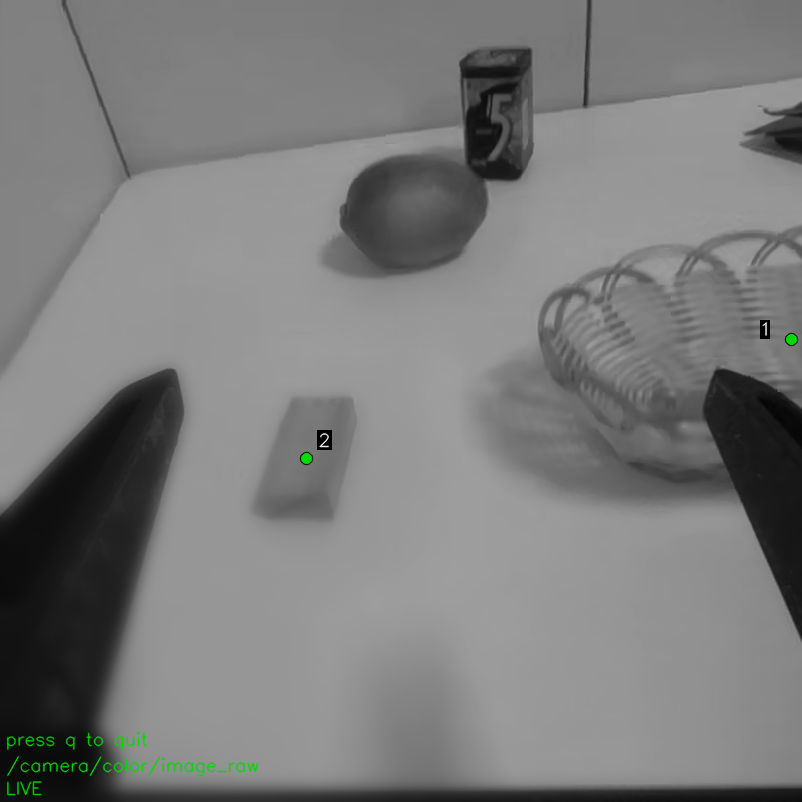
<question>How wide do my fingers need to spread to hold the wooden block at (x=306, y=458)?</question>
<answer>3.4 centimeters</answer>
